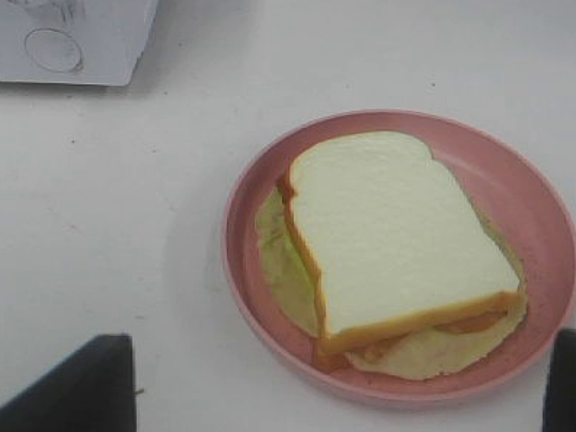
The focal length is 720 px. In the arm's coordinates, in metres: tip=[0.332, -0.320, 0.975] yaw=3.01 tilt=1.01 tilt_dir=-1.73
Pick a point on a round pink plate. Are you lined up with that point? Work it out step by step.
Round pink plate: pixel (537, 216)
Spot straight below the gripper: below the image
Error right in the image ≈ 0.141 m
Error up in the image ≈ 0.210 m
Image right, in the arm's axes = (cos(yaw), sin(yaw)) = (cos(3.01), sin(3.01)) = (-0.991, 0.131)
Image up, in the arm's axes = (-sin(yaw), cos(yaw)) = (-0.131, -0.991)
Move = error right × image right + error up × image up = 0.141 × (-0.991, 0.131) + 0.210 × (-0.131, -0.991) = (-0.167, -0.190) m
Target = tip + move = (0.332, -0.320) + (-0.167, -0.190) = (0.165, -0.510) m
Length of the move = √((-0.167)² + (-0.190)²) = 0.253 m
Lined up (within 0.02 m)? 0.253 ≥ 0.02, so no
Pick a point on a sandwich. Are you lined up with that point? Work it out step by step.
Sandwich: pixel (394, 237)
Spot straight below the gripper: below the image
Error right in the image ≈ 0.045 m
Error up in the image ≈ 0.168 m
Image right, in the arm's axes = (cos(yaw), sin(yaw)) = (cos(3.01), sin(3.01)) = (-0.991, 0.131)
Image up, in the arm's axes = (-sin(yaw), cos(yaw)) = (-0.131, -0.991)
Move = error right × image right + error up × image up = 0.045 × (-0.991, 0.131) + 0.168 × (-0.131, -0.991) = (-0.067, -0.161) m
Target = tip + move = (0.332, -0.320) + (-0.067, -0.161) = (0.265, -0.481) m
Length of the move = √((-0.067)² + (-0.161)²) = 0.174 m
Lined up (within 0.02 m)? 0.174 ≥ 0.02, so no
